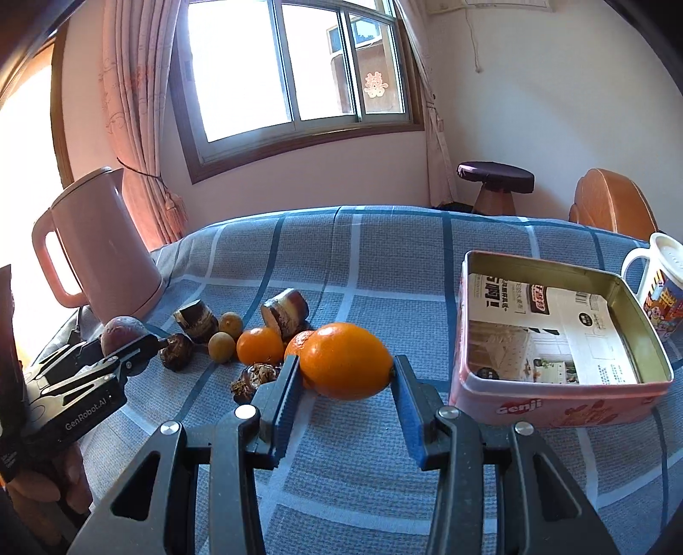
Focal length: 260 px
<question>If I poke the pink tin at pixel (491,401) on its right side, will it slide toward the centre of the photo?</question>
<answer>yes</answer>
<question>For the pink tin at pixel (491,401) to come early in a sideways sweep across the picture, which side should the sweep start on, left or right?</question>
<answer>right</answer>
